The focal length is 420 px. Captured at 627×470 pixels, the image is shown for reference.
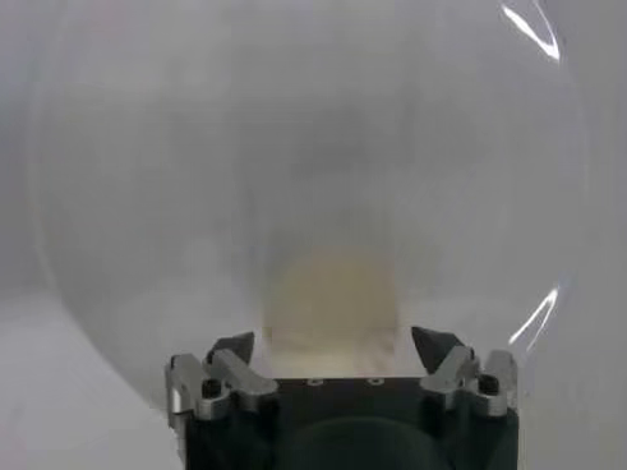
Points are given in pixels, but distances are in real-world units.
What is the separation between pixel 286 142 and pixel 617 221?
0.801 ft

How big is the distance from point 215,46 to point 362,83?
8.4cm

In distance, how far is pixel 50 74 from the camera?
210 mm

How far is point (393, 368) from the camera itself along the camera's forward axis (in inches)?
10.54

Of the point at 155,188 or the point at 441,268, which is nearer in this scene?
the point at 155,188

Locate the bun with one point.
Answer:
(332, 298)

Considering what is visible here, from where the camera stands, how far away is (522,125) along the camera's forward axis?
27.2cm

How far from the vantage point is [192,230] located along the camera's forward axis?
22.9cm

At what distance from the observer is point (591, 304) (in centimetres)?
29.7

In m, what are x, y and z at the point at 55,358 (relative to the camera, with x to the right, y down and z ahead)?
(-0.134, 0.064, 0.217)

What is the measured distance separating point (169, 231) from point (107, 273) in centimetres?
3.8

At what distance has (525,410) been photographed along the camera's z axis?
0.947ft

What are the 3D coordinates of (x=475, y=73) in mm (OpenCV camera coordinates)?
(101, -101, 263)

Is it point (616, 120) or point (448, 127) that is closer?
point (448, 127)

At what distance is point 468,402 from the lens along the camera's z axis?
15.1cm

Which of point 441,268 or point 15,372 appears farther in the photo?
point 441,268

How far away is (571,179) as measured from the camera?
28.4 cm

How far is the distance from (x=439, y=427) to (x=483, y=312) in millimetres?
154
